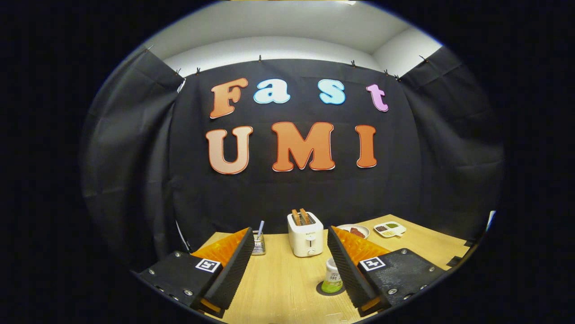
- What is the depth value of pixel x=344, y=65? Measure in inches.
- 34.8 in
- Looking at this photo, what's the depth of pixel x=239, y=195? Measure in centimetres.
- 75.5 cm
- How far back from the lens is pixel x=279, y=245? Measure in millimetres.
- 562 mm
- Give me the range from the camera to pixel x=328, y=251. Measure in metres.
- 0.487 m
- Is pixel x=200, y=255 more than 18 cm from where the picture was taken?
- No
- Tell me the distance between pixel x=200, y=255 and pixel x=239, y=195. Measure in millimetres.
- 722 mm
